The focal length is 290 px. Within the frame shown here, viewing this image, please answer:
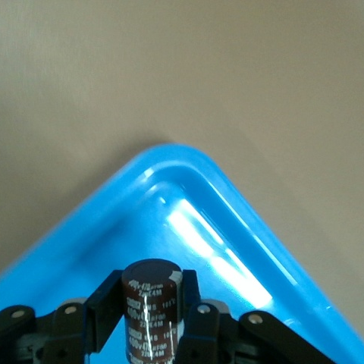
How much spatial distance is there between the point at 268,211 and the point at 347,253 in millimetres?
84

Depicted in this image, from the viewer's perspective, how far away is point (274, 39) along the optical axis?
23.5 cm

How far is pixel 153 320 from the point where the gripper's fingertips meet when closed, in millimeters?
31

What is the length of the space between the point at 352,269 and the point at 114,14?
0.28 meters

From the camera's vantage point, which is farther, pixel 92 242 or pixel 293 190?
pixel 293 190

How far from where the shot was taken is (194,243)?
219 mm

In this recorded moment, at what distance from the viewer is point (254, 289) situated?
231mm

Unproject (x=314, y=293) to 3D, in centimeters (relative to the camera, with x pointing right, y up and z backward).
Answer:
(9.4, -8.0, -21.1)

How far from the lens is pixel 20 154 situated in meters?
0.19

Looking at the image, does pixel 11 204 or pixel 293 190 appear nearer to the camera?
pixel 11 204

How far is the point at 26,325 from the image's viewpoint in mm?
103

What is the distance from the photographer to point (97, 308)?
0.12 m

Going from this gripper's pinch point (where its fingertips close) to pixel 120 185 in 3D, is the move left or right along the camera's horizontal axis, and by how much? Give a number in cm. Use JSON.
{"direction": "left", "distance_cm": 2.0}

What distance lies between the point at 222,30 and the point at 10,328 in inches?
8.94

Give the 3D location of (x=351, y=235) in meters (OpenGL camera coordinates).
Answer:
(0.145, -0.046, -0.256)

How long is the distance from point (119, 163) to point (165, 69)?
0.08 m

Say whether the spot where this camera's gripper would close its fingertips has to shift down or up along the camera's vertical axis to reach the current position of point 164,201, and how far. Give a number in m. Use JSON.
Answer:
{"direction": "up", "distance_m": 0.049}

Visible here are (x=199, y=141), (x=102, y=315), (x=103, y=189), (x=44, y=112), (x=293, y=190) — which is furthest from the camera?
(x=293, y=190)

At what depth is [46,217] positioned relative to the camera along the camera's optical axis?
0.20 m

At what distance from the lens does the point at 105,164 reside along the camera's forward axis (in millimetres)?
205

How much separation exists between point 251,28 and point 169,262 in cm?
18.8

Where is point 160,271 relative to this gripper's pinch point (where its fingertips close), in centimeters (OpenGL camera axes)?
(0.6, 2.0, 1.9)

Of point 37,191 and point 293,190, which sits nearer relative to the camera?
point 37,191

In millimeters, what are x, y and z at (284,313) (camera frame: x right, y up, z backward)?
(83, -106, -238)

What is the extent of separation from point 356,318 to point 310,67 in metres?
0.22

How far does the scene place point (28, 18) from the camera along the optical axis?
19.2 centimetres

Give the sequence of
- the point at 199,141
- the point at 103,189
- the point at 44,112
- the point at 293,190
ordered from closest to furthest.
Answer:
the point at 103,189, the point at 44,112, the point at 199,141, the point at 293,190
